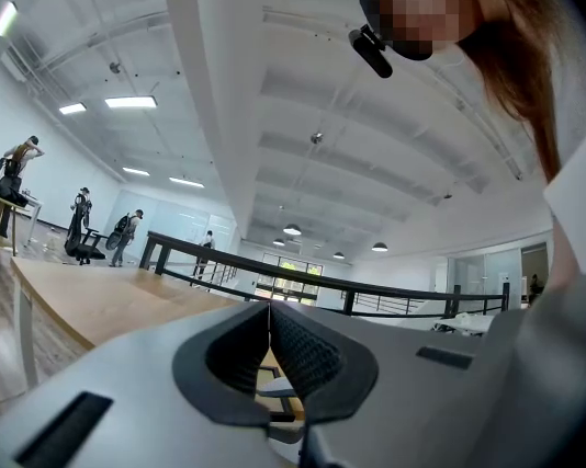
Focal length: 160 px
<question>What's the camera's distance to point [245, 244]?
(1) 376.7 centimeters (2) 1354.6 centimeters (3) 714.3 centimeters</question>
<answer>3</answer>
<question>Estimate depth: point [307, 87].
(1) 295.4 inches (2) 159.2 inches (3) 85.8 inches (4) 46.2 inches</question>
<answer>3</answer>
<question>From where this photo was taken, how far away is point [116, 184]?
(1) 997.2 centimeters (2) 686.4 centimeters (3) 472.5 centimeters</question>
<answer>3</answer>
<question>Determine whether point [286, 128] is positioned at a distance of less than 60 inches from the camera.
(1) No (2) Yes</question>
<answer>1</answer>
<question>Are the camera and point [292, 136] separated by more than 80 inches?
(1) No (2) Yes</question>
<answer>2</answer>
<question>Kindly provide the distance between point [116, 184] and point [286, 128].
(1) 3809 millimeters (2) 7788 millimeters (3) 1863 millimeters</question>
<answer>2</answer>
